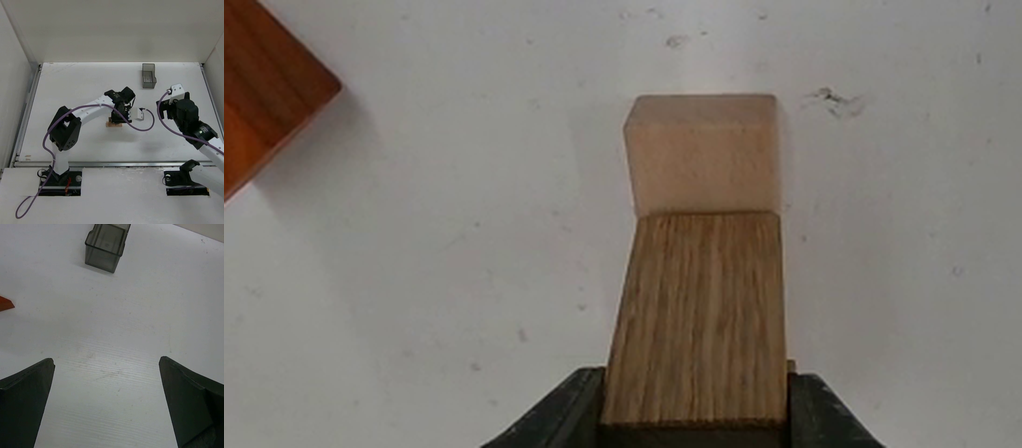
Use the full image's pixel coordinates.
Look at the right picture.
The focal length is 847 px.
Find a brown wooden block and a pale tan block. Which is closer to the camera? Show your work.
Brown wooden block: pixel (701, 317), depth ≈ 14.7 cm
Pale tan block: pixel (706, 151), depth ≈ 16.9 cm
Compare the depths: 14.7 < 16.9
Closer: brown wooden block
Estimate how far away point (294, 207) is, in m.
0.207
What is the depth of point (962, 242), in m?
0.190
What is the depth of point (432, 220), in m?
0.204
